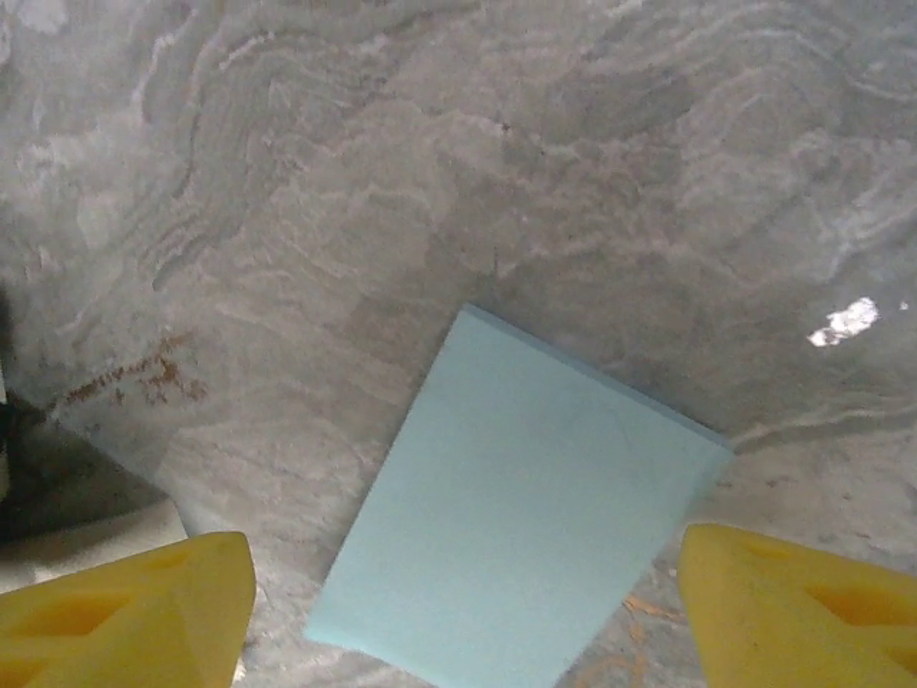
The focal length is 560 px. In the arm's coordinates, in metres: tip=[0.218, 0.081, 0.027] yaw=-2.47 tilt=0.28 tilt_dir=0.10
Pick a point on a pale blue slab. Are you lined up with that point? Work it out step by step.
Pale blue slab: pixel (536, 480)
Going straight down, the gripper lands at: (481, 515)
Offset right in the picture ≈ 0.010 m
Offset up in the picture ≈ 0.008 m
Picture right, in the arm's axes = (cos(yaw), sin(yaw)) = (cos(-2.47), sin(-2.47)) = (-0.783, -0.622)
Picture up, in the arm's axes = (-sin(yaw), cos(yaw)) = (0.622, -0.783)
Move = offset right × picture right + offset up × picture up = 0.010 × (-0.783, -0.622) + 0.008 × (0.622, -0.783) = (-0.003, -0.012) m
New position = tip + move = (0.218, 0.081) + (-0.003, -0.012) = (0.215, 0.069) m
Distance to move = √((-0.003)² + (-0.012)²) = 0.012 m
Lined up (within 0.02 m)? 0.012 < 0.02, so yes
